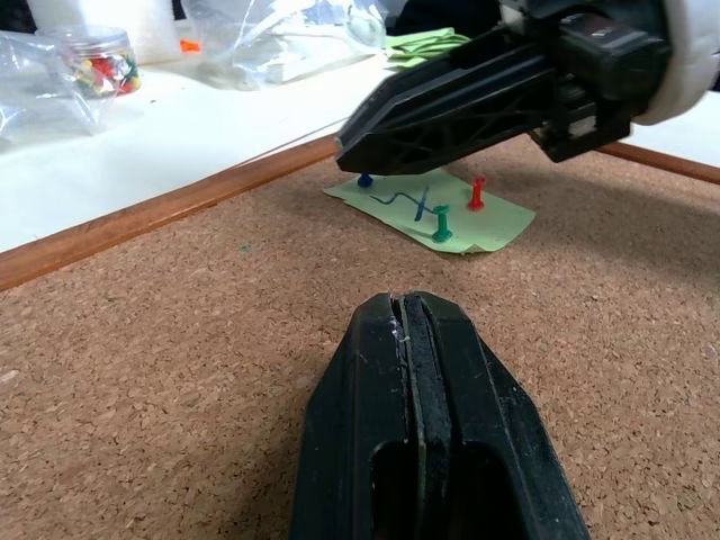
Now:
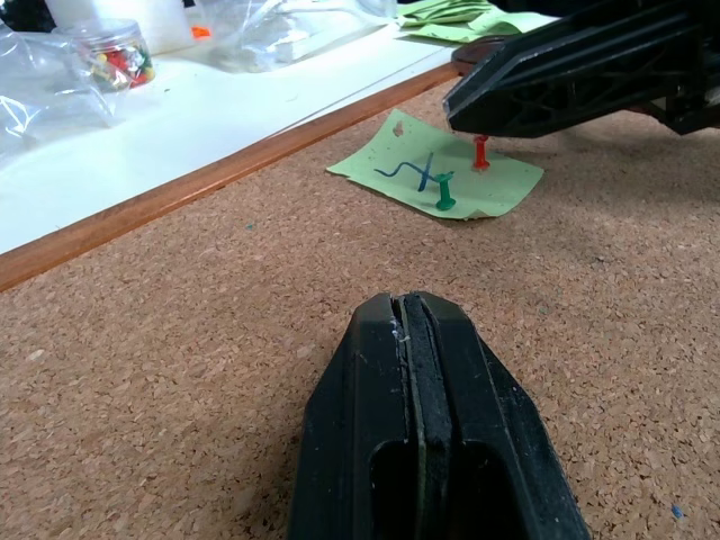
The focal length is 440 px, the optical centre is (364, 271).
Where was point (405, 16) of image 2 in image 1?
[393, 48]
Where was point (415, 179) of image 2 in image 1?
[411, 209]
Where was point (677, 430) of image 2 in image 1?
[680, 474]
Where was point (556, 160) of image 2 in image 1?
[546, 198]
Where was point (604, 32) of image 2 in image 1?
moved
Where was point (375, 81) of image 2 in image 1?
hidden
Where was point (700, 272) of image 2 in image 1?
[687, 315]
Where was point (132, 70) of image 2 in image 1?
[117, 78]
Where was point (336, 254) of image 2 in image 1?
[334, 281]
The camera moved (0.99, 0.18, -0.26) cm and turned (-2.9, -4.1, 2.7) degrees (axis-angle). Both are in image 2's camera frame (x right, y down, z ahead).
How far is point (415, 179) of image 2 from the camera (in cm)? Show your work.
In image 1: (411, 209)
Lens distortion: small
Without the rotation = (411, 209) rotated by (2.9, 4.1, -2.7) degrees = (440, 182)
Disparity in x = 440 - 415 = 25 px
Pixels from centre = 440 - 364 = 76 px
Depth = (focal length * move right - pixels from centre * move ahead) / disparity = (440 * 0.99 - 76 * (-0.26)) / 25 = (435.6 - (-19.76)) / 25 = 455.36 / 25 = 18.2 cm
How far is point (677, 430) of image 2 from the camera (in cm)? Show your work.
In image 1: (680, 474)
Lens distortion: small
Without the rotation = (680, 474) rotated by (2.9, 4.1, -2.7) degrees = (732, 442)
Disparity in x = 732 - 677 = 55 px
Pixels from centre = 732 - 364 = 368 px
Depth = (focal length * move right - pixels from centre * move ahead) / disparity = (440 * 0.99 - 368 * (-0.26)) / 55 = (435.6 - (-95.68)) / 55 = 531.28 / 55 = 9.7 cm
